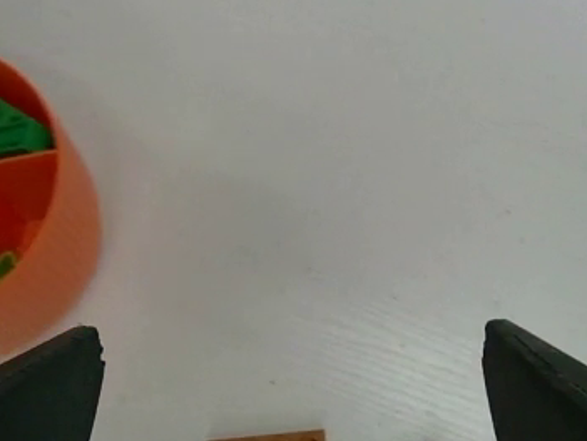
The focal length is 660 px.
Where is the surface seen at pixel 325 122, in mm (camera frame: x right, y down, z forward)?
(20, -61, 420)

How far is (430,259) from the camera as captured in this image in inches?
15.23

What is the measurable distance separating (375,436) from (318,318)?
72 mm

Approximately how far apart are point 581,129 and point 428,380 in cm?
19.2

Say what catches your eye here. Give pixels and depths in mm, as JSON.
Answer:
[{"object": "red-orange bowl", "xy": [44, 274], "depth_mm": 307}]

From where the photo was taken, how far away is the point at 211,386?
36.0 cm

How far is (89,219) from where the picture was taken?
0.35m

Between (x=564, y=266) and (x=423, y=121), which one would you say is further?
(x=423, y=121)

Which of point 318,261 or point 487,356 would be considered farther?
point 318,261

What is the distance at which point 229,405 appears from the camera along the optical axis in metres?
0.36

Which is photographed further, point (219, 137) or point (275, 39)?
point (275, 39)

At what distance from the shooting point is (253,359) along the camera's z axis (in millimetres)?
366

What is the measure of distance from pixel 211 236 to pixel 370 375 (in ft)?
0.40

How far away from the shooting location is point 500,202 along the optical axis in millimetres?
400

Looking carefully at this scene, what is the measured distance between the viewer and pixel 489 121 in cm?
42.1

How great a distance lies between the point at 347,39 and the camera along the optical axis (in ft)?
1.45

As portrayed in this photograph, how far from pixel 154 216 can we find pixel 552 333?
0.24 m

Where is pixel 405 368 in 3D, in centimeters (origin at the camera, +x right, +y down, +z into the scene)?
(6.3, 8.3, 36.4)
